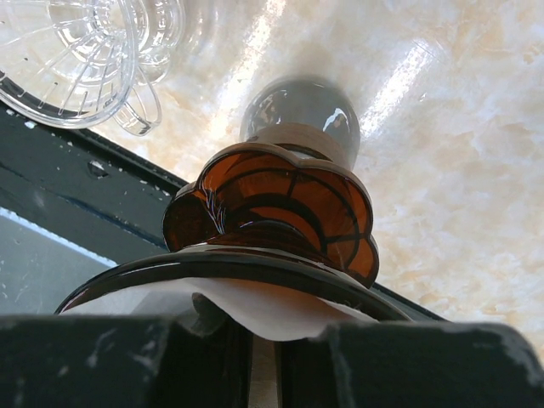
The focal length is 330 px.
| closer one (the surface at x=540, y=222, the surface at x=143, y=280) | the surface at x=143, y=280 |
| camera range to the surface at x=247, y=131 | 26.3 cm |
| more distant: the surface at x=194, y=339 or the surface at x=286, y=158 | the surface at x=286, y=158 |
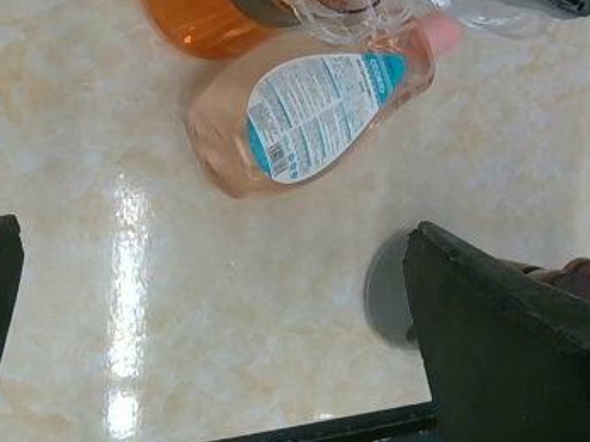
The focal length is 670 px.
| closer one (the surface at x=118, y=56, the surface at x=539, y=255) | the surface at x=118, y=56 |
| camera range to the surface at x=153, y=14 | 37.1 cm |
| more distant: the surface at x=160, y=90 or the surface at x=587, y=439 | the surface at x=160, y=90 |
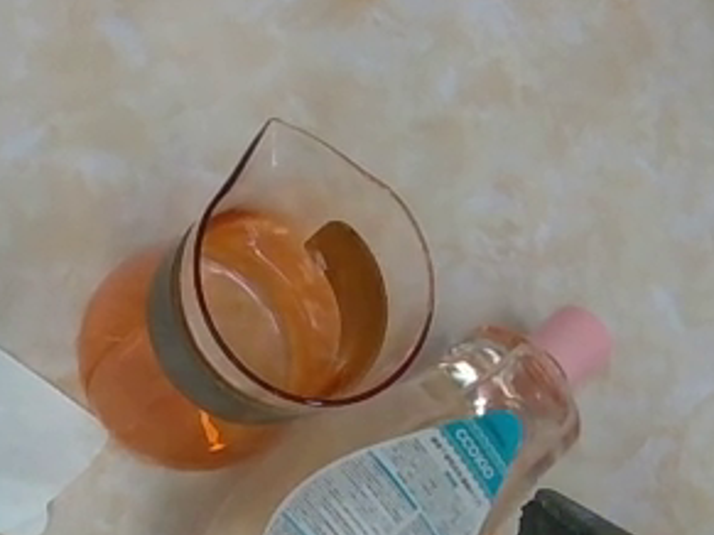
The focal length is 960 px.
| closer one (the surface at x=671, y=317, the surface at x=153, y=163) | the surface at x=153, y=163 |
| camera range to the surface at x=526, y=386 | 38.3 cm |
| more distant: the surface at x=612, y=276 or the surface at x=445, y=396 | the surface at x=612, y=276 |
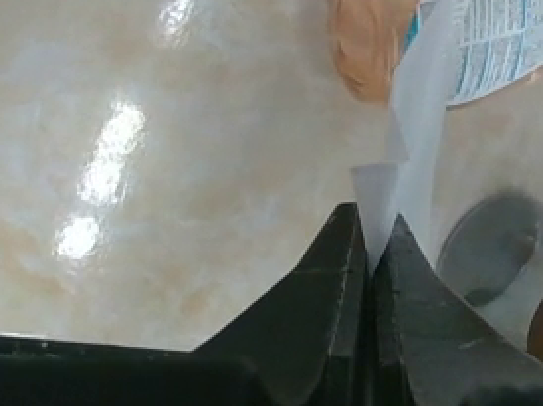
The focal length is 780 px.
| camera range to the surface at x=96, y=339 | 38.5 cm |
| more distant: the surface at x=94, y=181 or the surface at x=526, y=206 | the surface at x=526, y=206 |
